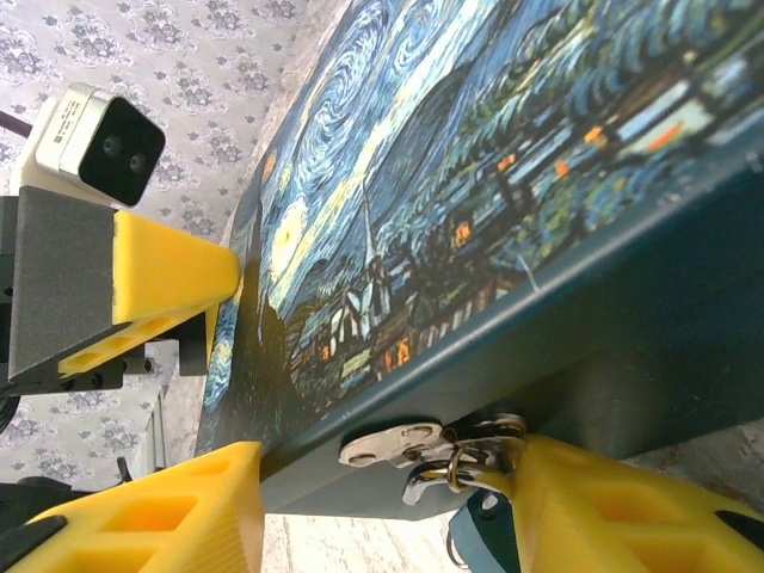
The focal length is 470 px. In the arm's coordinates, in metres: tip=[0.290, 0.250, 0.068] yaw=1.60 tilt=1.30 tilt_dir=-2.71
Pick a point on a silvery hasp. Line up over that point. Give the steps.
Silvery hasp: at (392, 444)
Spot straight below the gripper: (388, 463)
Offset right in the picture ≈ 0.019 m
Offset up in the picture ≈ -0.005 m (measured in the arm's xy plane; from this camera angle, the point appears above the landing spot)
Picture right, in the arm's axes = (cos(yaw), sin(yaw)) = (cos(1.60), sin(1.60)) = (-0.029, 1.000)
Picture up, in the arm's axes = (-sin(yaw), cos(yaw)) = (-1.000, -0.029)
Move = offset right × picture right + offset up × picture up = 0.019 × (-0.029, 1.000) + (-0.005) × (-1.000, -0.029) = (0.004, 0.019) m
New position = tip + move = (0.290, 0.250) + (0.004, 0.019) = (0.294, 0.269) m
Distance to move = √(0.004² + 0.019²) = 0.019 m
Lined up before moving (within 0.02 m)? 0.019 < 0.02, so yes
